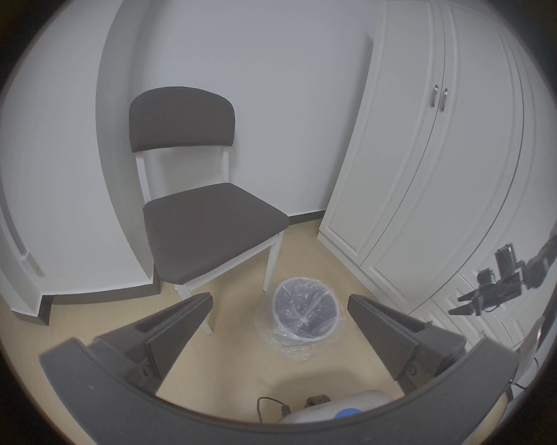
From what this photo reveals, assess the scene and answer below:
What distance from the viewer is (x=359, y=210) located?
79.0 cm

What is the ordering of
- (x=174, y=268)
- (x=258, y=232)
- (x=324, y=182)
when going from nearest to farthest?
(x=174, y=268) → (x=258, y=232) → (x=324, y=182)

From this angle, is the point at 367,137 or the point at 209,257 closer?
the point at 209,257

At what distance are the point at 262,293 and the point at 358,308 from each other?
0.70 m

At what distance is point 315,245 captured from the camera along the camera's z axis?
42.77 inches

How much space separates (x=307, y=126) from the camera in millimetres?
798

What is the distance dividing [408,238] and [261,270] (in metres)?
0.77

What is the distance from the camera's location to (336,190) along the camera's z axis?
35.81 inches

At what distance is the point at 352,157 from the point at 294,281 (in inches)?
28.54

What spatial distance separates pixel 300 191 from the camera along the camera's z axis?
1088 millimetres

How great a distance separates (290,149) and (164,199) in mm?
708

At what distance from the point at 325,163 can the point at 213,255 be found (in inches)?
40.81

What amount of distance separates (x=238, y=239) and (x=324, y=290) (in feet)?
1.19

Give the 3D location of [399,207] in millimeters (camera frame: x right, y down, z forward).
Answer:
(569, -72, 589)

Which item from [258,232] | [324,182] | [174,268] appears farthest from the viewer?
[324,182]

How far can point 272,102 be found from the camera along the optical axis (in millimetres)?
620

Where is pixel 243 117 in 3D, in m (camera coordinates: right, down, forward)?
(-0.166, -0.493, 0.606)

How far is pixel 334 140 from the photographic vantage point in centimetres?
95.9

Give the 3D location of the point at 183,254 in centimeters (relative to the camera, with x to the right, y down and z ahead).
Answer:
(-20.3, 6.8, 28.2)

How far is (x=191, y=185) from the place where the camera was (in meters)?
0.66

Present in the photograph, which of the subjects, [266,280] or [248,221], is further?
[266,280]

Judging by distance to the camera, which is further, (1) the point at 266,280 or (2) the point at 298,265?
(2) the point at 298,265

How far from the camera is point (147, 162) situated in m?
0.49
